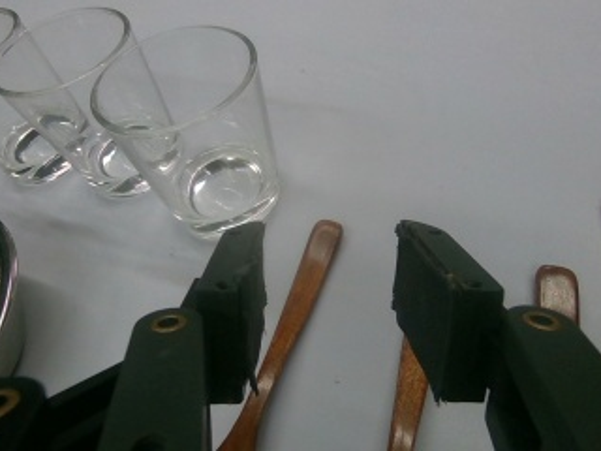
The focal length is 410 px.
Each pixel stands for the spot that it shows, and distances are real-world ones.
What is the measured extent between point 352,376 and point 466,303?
117 millimetres

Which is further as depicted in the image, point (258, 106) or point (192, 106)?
point (192, 106)

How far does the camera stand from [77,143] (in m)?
0.218

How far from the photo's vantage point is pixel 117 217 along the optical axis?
0.247 metres

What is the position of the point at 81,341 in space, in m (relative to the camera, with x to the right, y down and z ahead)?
(-0.111, 0.058, 0.204)

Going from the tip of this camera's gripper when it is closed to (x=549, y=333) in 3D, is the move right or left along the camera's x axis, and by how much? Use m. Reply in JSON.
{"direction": "right", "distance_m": 0.032}

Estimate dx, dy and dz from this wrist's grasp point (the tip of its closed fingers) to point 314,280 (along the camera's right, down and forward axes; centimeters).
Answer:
(-0.1, 2.0, 8.6)

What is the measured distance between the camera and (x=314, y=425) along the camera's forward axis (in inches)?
6.59

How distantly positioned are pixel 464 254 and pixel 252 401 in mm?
125

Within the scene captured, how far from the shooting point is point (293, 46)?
0.320 m

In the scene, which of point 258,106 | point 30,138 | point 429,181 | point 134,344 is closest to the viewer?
point 134,344

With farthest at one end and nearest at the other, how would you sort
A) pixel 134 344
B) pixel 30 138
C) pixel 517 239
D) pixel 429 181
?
pixel 30 138 → pixel 429 181 → pixel 517 239 → pixel 134 344

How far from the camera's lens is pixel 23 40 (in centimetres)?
21.9

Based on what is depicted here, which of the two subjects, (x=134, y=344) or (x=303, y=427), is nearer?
(x=134, y=344)

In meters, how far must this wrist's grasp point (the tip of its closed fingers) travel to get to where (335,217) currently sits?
0.112

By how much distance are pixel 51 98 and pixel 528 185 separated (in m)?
0.242

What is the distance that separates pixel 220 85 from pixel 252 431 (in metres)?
0.166

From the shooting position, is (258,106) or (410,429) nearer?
(410,429)

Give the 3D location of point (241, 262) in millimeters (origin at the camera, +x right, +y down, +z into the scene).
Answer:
(-12, 7, 83)

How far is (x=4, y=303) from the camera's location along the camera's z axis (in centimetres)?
16.7

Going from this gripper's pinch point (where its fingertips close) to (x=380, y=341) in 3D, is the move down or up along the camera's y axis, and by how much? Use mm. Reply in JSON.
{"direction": "down", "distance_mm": 45}

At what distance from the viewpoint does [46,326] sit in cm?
21.1

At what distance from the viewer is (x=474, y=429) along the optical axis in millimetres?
159

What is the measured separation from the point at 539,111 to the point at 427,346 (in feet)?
0.729

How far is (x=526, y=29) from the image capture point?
29.1 centimetres

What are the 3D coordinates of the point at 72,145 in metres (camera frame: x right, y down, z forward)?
(-0.124, -0.043, 0.219)

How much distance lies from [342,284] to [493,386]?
12.9 centimetres
